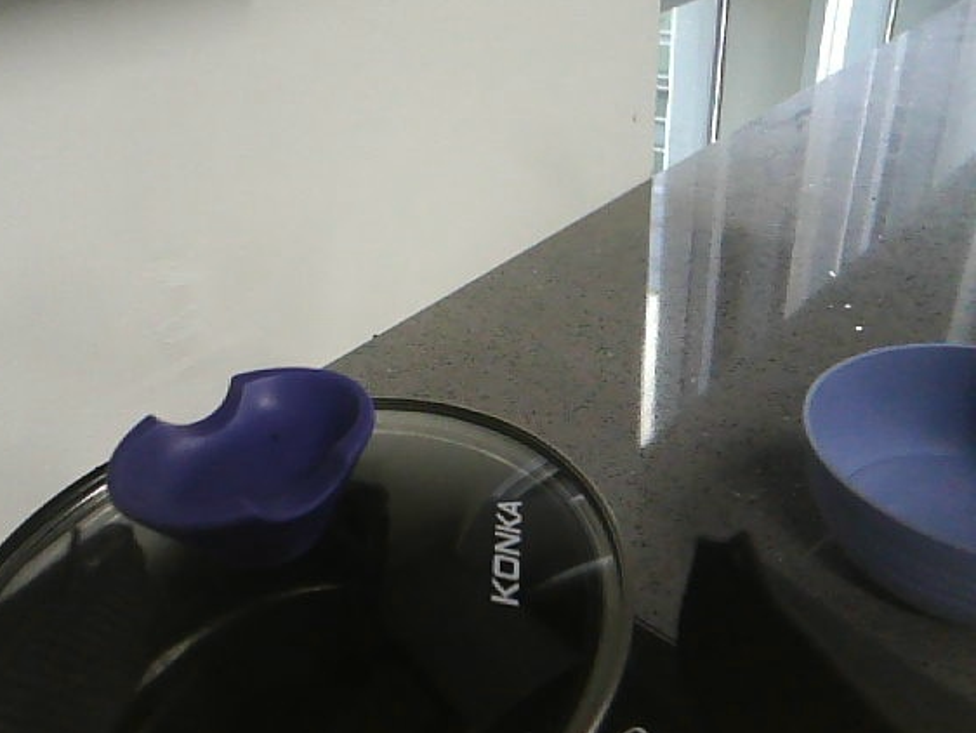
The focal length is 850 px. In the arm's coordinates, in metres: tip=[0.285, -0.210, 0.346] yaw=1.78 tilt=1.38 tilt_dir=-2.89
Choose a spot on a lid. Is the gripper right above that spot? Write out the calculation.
Lid: at (433, 655)
Where the gripper would land: below the picture
Offset right in the picture ≈ -0.006 m
Offset up in the picture ≈ 0.045 m
Picture right, in the arm's axes = (cos(yaw), sin(yaw)) = (cos(1.78), sin(1.78)) = (-0.208, 0.978)
Picture up, in the arm's axes = (-sin(yaw), cos(yaw)) = (-0.978, -0.208)
Move = offset right × picture right + offset up × picture up = -0.006 × (-0.208, 0.978) + 0.045 × (-0.978, -0.208) = (-0.043, -0.015) m
New position = tip + move = (0.285, -0.210) + (-0.043, -0.015) = (0.242, -0.225) m
Distance to move = √((-0.043)² + (-0.015)²) = 0.046 m
Lined up (within 0.02 m)? 0.046 ≥ 0.02, so no
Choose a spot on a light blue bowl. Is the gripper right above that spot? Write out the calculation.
Light blue bowl: at (890, 416)
Where the gripper would land: below the picture
Offset right in the picture ≈ 0.203 m
Offset up in the picture ≈ 0.255 m
Picture right, in the arm's axes = (cos(yaw), sin(yaw)) = (cos(1.78), sin(1.78)) = (-0.208, 0.978)
Picture up, in the arm's axes = (-sin(yaw), cos(yaw)) = (-0.978, -0.208)
Move = offset right × picture right + offset up × picture up = 0.203 × (-0.208, 0.978) + 0.255 × (-0.978, -0.208) = (-0.292, 0.145) m
New position = tip + move = (0.285, -0.210) + (-0.292, 0.145) = (-0.007, -0.065) m
Distance to move = √((-0.292)² + 0.145²) = 0.326 m
Lined up (within 0.02 m)? 0.326 ≥ 0.02, so no
